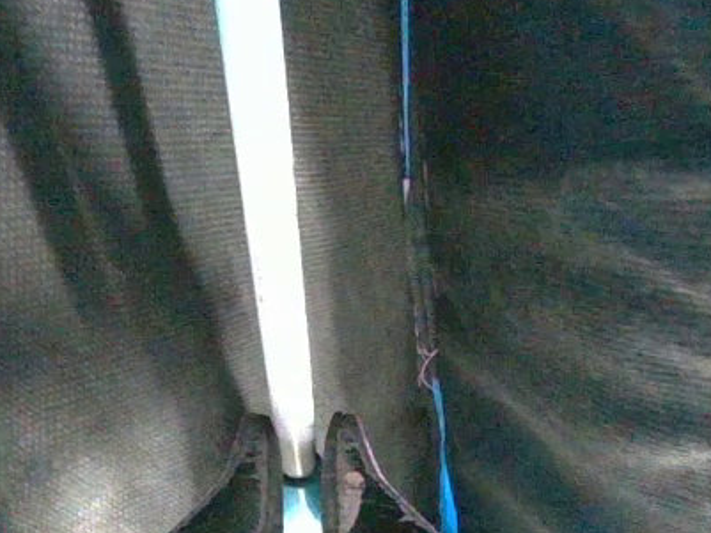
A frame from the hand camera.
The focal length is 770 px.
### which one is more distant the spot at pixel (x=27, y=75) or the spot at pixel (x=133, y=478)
the spot at pixel (x=133, y=478)

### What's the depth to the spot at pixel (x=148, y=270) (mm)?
approx. 163 mm

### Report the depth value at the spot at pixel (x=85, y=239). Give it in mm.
approx. 149 mm

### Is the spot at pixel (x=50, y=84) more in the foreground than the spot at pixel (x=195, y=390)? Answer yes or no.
yes

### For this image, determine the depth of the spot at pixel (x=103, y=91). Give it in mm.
approx. 147 mm

